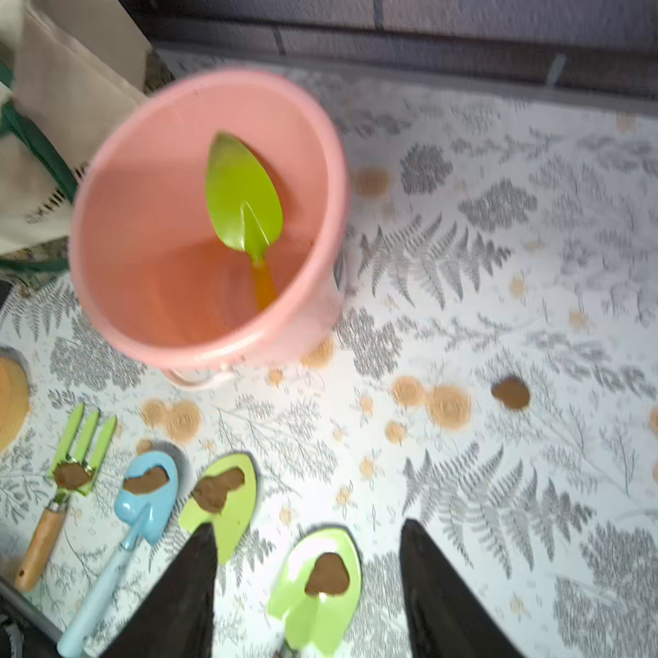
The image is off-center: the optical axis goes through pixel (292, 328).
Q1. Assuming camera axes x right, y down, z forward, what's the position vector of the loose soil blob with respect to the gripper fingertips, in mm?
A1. (193, 4, 251)

